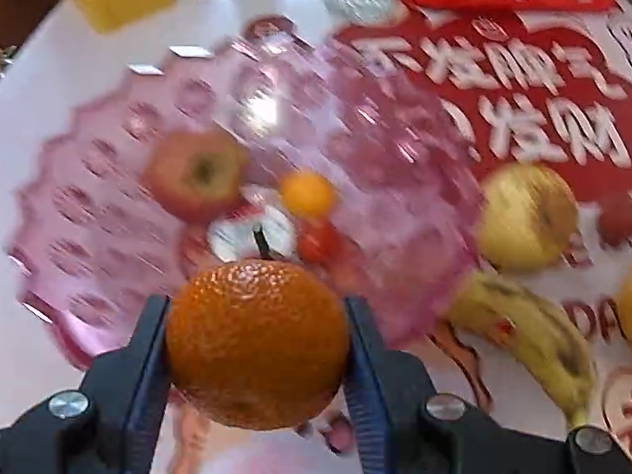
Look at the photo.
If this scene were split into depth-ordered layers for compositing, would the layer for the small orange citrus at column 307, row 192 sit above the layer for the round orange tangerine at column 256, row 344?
no
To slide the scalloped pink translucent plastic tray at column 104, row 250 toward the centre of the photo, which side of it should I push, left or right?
left
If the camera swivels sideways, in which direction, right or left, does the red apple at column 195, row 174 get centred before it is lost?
left
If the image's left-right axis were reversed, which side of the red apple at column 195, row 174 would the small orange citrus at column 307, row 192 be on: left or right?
left
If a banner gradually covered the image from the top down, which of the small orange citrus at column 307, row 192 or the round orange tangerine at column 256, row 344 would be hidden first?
the small orange citrus
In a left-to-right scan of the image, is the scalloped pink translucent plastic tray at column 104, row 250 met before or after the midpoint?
before
